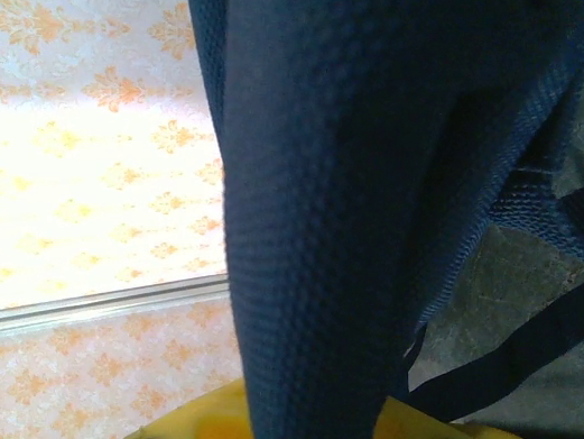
Locate a backpack with one point.
(317, 241)
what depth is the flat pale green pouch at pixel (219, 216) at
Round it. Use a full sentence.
I can't answer that: there isn't a flat pale green pouch in the photo.
Camera-to-point at (7, 181) range? Round it. Use a full sentence.
The depth of the point at (7, 181) is 51cm.
